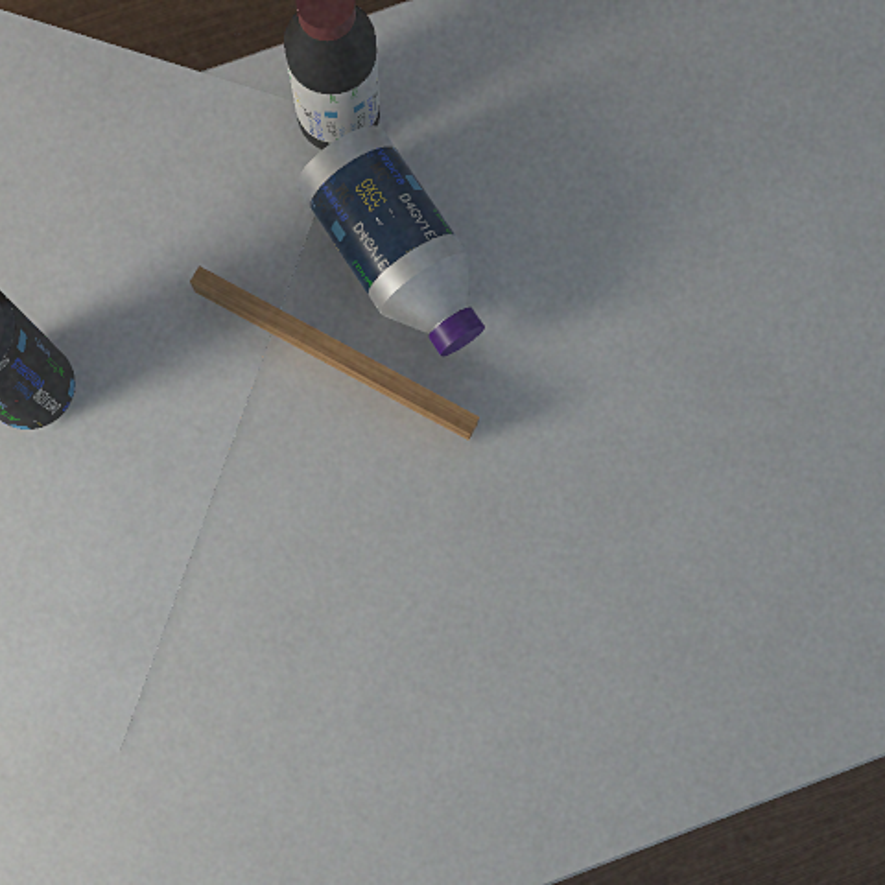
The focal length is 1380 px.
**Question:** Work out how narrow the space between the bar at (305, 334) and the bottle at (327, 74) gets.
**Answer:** 4.1 inches

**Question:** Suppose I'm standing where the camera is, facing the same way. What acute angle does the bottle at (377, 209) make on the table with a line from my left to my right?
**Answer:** 57°

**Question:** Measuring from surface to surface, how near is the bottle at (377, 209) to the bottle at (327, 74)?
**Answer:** 0.5 inches

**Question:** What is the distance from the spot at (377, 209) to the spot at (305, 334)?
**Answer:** 3.3 inches

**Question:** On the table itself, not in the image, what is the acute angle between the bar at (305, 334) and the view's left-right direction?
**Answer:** 29°

